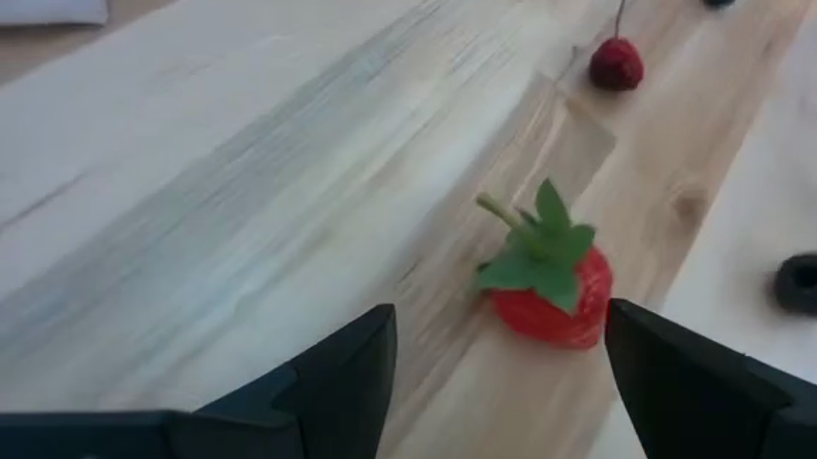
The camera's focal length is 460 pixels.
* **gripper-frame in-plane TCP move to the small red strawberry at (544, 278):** right by 0.5 inches; up by 0.3 inches
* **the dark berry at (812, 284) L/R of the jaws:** right
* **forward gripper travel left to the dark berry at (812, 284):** 2.1 inches
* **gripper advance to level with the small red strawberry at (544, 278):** 0.4 inches
